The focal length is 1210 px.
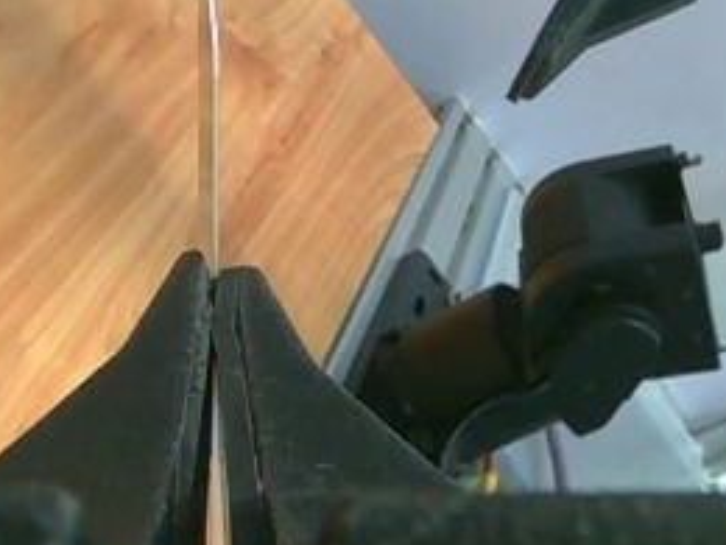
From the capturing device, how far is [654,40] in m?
0.762

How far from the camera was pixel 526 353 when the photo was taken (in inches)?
19.05

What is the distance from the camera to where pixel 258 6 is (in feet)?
2.017

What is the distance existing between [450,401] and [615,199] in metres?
0.104

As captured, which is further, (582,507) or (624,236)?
(624,236)

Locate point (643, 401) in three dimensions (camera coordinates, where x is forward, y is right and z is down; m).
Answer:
(0.813, 0.177, 0.080)

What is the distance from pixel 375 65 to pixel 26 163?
0.340 meters

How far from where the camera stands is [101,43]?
47.7cm

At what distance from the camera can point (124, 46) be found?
0.490 metres

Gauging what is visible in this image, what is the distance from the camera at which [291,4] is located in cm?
64.9

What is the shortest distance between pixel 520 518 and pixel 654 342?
43.4 cm

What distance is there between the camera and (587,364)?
467 millimetres

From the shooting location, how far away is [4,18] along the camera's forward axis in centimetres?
42.9

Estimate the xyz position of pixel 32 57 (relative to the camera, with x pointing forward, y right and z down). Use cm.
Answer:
(43.4, -12.4, -8.0)

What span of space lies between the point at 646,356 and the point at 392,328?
12.9 cm

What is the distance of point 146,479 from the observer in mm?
84

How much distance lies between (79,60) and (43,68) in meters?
0.026

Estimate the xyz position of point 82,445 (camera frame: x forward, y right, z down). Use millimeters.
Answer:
(90, -21, 13)

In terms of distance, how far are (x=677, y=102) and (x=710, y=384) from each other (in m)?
0.201
